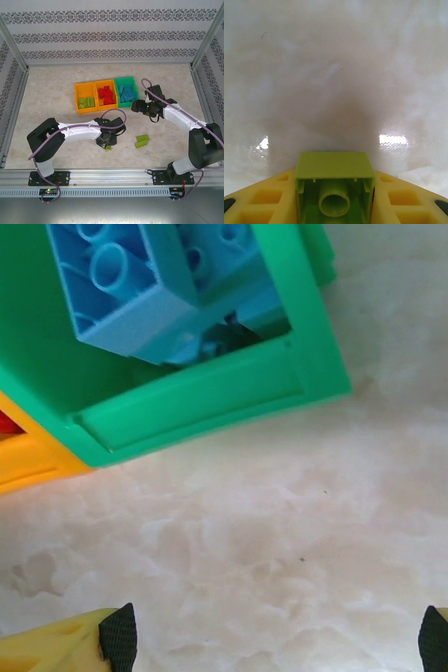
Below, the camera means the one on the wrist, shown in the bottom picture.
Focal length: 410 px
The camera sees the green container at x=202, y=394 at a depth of 14.8 cm.
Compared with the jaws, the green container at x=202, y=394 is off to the left.
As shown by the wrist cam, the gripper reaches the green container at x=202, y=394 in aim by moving up.
